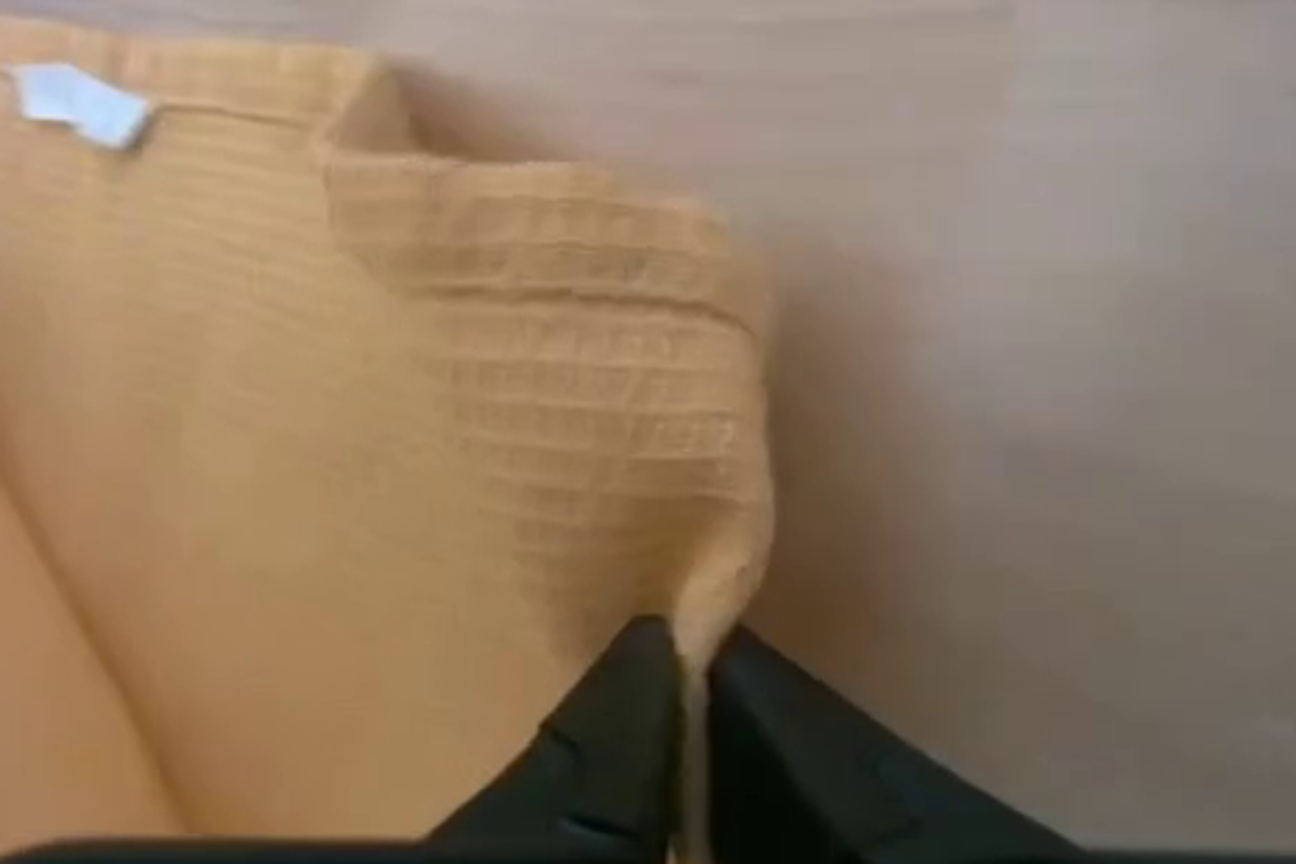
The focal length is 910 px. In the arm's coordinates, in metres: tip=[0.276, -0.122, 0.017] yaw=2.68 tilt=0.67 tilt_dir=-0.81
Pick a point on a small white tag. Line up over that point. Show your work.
Small white tag: pixel (82, 107)
Where the gripper would land: (778, 606)
Gap right in the image: about -0.140 m
Gap up in the image: about 0.083 m
Image right, in the arm's axes = (cos(yaw), sin(yaw)) = (cos(2.68), sin(2.68)) = (-0.895, 0.445)
Image up, in the arm's axes = (-sin(yaw), cos(yaw)) = (-0.445, -0.895)
Move = gap right * image right + gap up * image up = -0.140 * (-0.895, 0.445) + 0.083 * (-0.445, -0.895) = (0.088, -0.137) m
Goal = tip + move = (0.276, -0.122) + (0.088, -0.137) = (0.364, -0.259) m
Length of the move = sqrt(0.088^2 + (-0.137)^2) = 0.163 m
Lined up already (within 0.02 m)? 0.163 >= 0.02, so no
